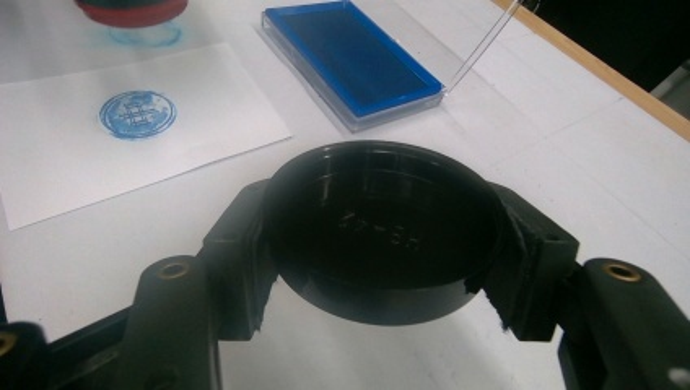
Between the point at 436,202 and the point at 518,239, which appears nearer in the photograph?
the point at 518,239

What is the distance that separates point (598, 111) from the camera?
32.9 centimetres

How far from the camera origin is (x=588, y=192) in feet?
0.840

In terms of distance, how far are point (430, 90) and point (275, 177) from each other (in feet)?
0.645

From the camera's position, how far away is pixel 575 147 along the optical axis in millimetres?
286

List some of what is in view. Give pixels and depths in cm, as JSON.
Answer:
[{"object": "round black cap", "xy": [383, 226], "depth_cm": 10.9}]

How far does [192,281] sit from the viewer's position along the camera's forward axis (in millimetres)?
65

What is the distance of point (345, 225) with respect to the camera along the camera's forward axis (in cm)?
10.9

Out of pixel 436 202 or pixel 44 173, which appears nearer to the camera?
pixel 436 202

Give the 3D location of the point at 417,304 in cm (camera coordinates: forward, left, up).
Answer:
(7.3, -1.5, -2.3)

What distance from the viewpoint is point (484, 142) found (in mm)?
265

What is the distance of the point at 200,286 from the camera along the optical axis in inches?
2.49

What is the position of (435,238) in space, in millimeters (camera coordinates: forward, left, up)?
(102, -26, -13)

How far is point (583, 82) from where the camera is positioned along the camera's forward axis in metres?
0.356

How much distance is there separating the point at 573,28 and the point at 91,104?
182.6 cm

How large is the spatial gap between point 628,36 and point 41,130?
1.790 m

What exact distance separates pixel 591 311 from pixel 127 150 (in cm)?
21.6

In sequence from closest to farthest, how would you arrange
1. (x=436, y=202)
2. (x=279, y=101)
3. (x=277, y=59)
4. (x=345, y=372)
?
1. (x=436, y=202)
2. (x=345, y=372)
3. (x=279, y=101)
4. (x=277, y=59)
